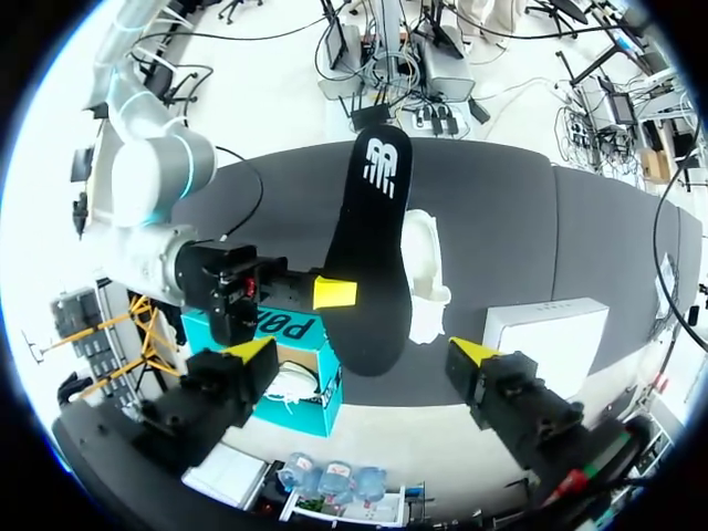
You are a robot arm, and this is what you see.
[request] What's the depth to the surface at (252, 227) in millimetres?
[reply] Roughly 565 millimeters
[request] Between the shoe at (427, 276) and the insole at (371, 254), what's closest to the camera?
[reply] The insole
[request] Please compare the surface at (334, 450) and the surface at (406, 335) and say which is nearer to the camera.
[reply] The surface at (406, 335)
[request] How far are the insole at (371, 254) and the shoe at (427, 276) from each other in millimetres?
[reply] Roughly 235 millimeters
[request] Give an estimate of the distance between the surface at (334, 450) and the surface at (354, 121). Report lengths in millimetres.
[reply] Roughly 2573 millimeters
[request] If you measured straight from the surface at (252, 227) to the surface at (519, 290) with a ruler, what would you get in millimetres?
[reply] Roughly 697 millimeters
